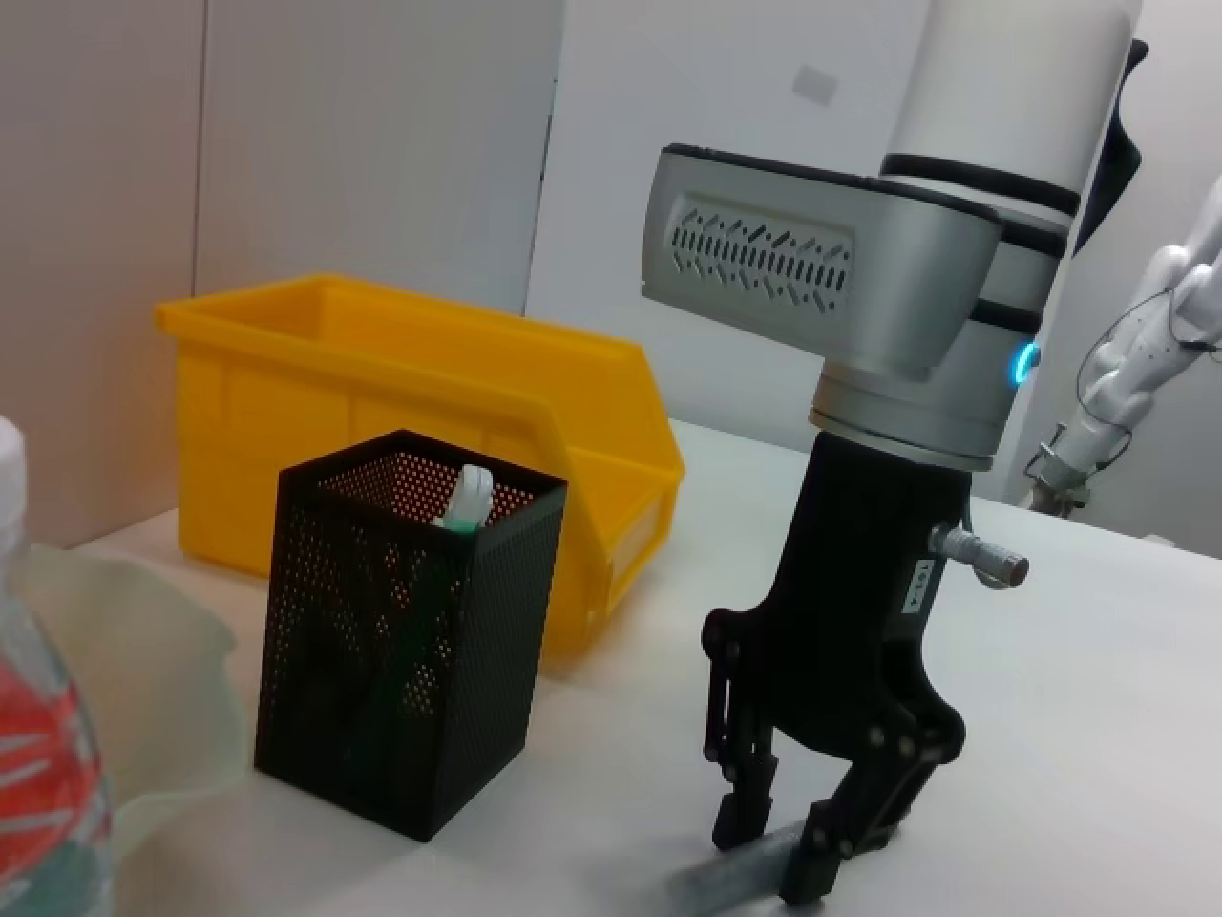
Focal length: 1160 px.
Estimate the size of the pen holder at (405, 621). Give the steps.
Physical size ≈ 13.2 cm
Edge pixels: (368, 816), (431, 441)
Size in the image = √((431 - 368)² + (816 - 441)²) = 380 px
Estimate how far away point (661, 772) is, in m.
0.441
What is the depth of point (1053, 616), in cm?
65.1
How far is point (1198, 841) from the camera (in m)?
0.456
